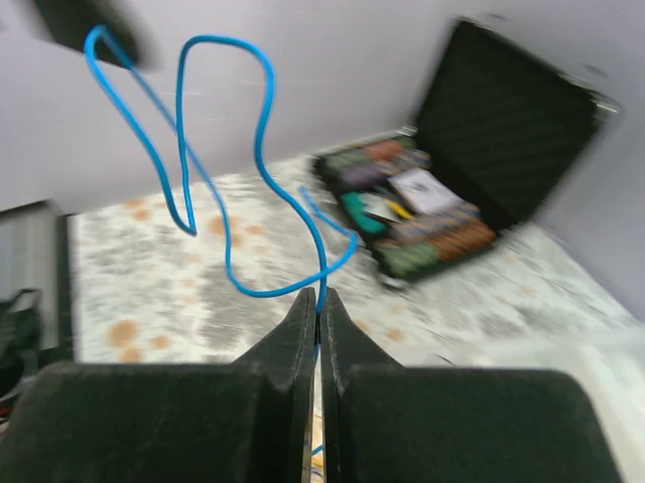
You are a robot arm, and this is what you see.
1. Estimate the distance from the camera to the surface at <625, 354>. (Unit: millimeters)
Approx. 498 millimeters.
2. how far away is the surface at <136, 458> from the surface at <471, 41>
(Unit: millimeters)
Approx. 704 millimeters.
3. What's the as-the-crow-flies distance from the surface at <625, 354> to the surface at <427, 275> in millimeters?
Approx. 263 millimeters.
